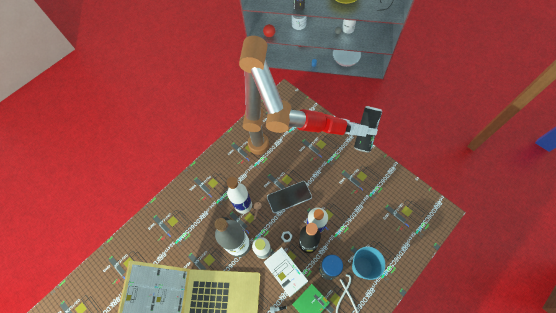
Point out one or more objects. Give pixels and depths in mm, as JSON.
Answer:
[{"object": "cup", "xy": [368, 263], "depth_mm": 1057}, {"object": "phone", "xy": [289, 197], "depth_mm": 1151}, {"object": "can", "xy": [371, 122], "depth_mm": 1008}, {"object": "bottle", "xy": [232, 237], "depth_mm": 894}]

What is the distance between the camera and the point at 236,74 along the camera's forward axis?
2296 mm

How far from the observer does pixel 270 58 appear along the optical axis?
7.636 ft

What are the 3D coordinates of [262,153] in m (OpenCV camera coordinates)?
(-0.055, -0.010, 1.226)

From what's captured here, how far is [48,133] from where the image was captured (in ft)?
7.121

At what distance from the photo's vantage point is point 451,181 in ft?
6.315

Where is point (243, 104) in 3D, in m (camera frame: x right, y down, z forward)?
(-0.222, -0.338, 2.197)

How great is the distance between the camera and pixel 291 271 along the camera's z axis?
3.244 feet

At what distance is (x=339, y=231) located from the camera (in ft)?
3.623

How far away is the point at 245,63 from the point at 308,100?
0.571 meters

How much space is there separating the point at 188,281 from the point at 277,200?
1.224 ft

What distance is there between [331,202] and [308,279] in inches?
10.08

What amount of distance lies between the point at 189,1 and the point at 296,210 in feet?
6.973

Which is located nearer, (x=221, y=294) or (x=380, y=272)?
(x=380, y=272)

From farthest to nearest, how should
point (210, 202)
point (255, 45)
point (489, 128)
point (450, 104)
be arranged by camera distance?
point (450, 104) > point (489, 128) > point (210, 202) > point (255, 45)

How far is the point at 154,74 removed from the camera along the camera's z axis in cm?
232.5

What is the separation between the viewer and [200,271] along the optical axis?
1.062 m

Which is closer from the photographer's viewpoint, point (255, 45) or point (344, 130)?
point (255, 45)
